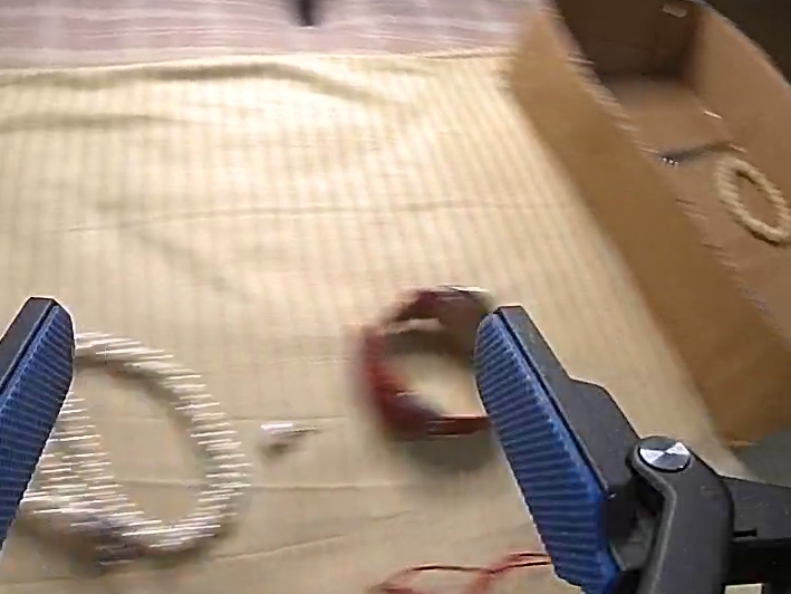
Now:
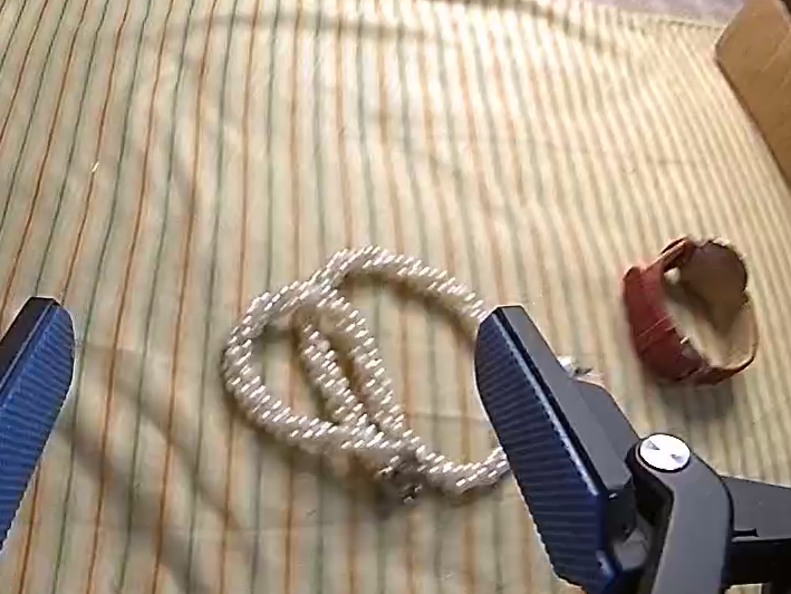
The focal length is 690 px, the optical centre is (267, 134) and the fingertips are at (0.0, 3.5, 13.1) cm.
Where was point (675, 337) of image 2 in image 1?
[393, 393]
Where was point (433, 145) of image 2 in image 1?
[161, 226]
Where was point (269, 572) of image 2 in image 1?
out of view
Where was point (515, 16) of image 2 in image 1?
[270, 82]
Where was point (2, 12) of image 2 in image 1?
out of view
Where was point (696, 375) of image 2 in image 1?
[430, 428]
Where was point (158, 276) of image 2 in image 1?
out of view
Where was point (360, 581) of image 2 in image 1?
out of view
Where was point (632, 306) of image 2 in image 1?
[360, 364]
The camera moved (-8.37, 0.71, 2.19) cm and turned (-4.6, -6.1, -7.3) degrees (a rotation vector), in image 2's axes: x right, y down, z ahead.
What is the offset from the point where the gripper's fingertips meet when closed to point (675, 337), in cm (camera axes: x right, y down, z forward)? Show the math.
Same point in image 1: (393, 393)
Lens distortion: too large to triangulate
Depth by eye ≈ 20.4 cm
Right of the camera ≈ 14.3 cm
Down from the camera ≈ 7.2 cm
Offset = (right, down, depth) − fingertips = (14.3, 7.2, 20.4) − (0.0, 3.5, 13.1) = (14.3, 3.7, 7.3) cm
Between the fingers? no
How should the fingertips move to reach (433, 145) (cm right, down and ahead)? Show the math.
Same point in image 1: (161, 226)
Lens distortion: small
With the camera's turn undone = (161, 226) rotated by (4.6, 6.1, 7.3) degrees = (228, 160)
Disparity in x = 228 − 433 = -205 px
Pixels from centre = 228 − 267 = -39 px
Depth = (focal length × move right − pixels from centre × move ahead) ÷ disparity = (690 × (-8.37) − (-39) × 2.19) ÷ (-205) = (-5775.3 − (-85.41)) ÷ (-205) = -5689.89 ÷ (-205) = 27.8 cm
Right of the camera = (x − centre x) × depth ÷ focal length = (433 − 267) × 27.8 ÷ 690 = 6.7 cm
Down from the camera = (y − centre y) × depth ÷ focal length = (145 − 134) × 27.8 ÷ 690 = 0.4 cm
Offset = (right, down, depth) − fingertips = (6.7, 0.4, 27.8) − (0.0, 3.5, 13.1) = (6.7, -3.1, 14.7) cm
Between the fingers? no
